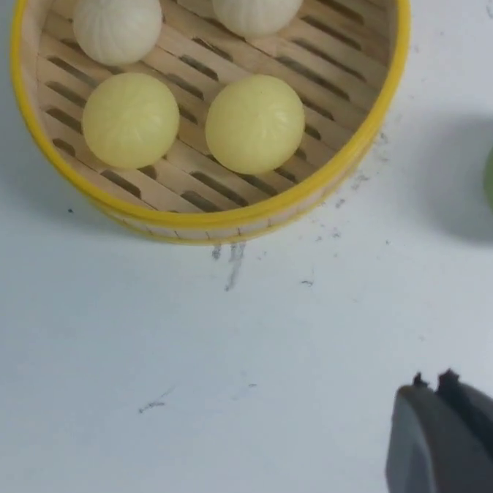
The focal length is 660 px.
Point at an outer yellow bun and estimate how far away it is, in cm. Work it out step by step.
Position in the image: (257, 108)
Edges: (205, 125), (304, 125)
Size in the image = 304 - 205 = 99 px
Real size ≈ 5.6 cm
Distance from the camera = focal length * real size / size in the image = 660 * 5.6 / 99 = 37.3 cm
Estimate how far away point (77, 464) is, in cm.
42.0
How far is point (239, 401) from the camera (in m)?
0.41
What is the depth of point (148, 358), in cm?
42.2
